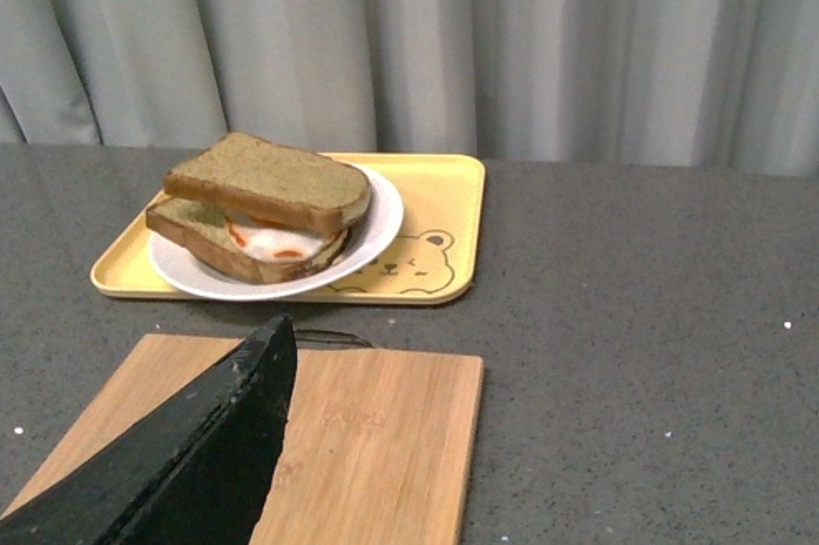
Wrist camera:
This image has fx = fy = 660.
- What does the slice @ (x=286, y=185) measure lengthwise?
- 15 centimetres
